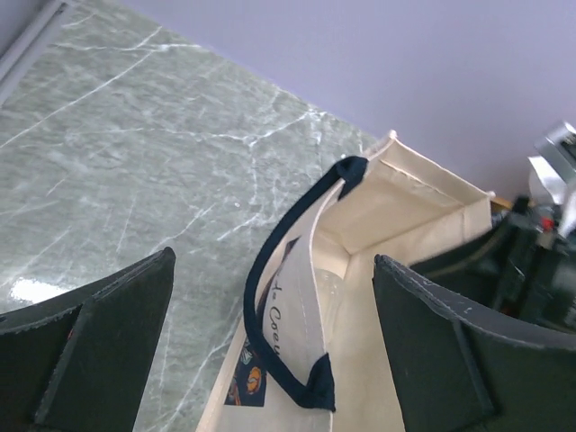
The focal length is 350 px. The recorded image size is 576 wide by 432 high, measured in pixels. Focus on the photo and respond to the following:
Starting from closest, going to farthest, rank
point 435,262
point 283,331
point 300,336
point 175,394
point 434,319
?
point 434,319 < point 300,336 < point 283,331 < point 435,262 < point 175,394

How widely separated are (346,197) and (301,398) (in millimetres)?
284

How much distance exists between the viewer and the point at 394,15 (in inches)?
20.92

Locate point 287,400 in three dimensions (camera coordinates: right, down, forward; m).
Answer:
(0.001, 0.138, 0.266)

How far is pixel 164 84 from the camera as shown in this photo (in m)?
0.556

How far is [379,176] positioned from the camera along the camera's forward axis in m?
0.407

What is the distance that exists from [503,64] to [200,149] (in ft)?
1.668

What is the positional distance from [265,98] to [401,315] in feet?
1.950

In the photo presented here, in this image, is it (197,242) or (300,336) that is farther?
(197,242)

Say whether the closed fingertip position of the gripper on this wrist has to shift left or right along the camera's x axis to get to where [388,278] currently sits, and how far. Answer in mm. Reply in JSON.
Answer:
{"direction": "right", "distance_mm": 42}

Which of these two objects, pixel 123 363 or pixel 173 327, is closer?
pixel 123 363

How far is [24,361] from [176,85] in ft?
1.871

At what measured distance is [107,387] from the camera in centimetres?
9.6

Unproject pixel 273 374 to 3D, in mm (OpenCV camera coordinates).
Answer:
(-10, 121, 270)

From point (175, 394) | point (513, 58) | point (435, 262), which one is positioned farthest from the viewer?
point (513, 58)

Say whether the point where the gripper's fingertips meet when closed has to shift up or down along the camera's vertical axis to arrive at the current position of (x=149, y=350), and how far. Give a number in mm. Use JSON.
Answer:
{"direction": "down", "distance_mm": 29}

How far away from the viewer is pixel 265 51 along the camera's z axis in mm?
619

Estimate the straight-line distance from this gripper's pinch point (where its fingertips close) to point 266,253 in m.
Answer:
0.205

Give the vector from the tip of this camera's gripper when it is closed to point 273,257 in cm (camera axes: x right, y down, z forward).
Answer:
(-0.7, 2.1, 19.4)

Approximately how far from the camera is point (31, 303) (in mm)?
379

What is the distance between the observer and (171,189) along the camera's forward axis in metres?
0.500

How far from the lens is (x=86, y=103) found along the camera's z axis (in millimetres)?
488

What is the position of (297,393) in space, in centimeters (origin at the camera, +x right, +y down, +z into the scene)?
(0.7, 11.9, 23.7)

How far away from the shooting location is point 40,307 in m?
0.086

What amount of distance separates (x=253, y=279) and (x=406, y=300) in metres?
0.251

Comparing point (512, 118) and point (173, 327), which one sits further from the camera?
point (512, 118)

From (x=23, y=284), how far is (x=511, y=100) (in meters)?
0.784
